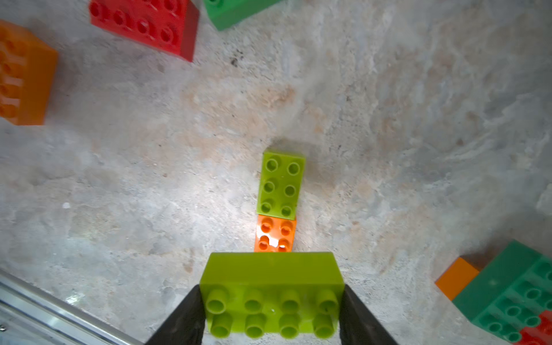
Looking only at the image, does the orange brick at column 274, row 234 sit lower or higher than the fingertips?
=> higher
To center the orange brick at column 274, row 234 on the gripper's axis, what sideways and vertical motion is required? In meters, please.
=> right 0.004 meters, down 0.022 meters
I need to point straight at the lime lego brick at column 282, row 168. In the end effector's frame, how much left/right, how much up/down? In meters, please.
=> right 0.009 meters, up 0.031 meters
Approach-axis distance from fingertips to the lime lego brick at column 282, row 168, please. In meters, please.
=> 0.073 meters
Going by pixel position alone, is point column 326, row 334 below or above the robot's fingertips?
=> below
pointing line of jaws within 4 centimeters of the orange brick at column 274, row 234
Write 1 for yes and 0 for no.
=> 1
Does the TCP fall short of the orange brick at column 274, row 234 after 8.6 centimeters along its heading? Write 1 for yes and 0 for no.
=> 0
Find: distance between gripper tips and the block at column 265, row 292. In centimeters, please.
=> 1.1 centimeters
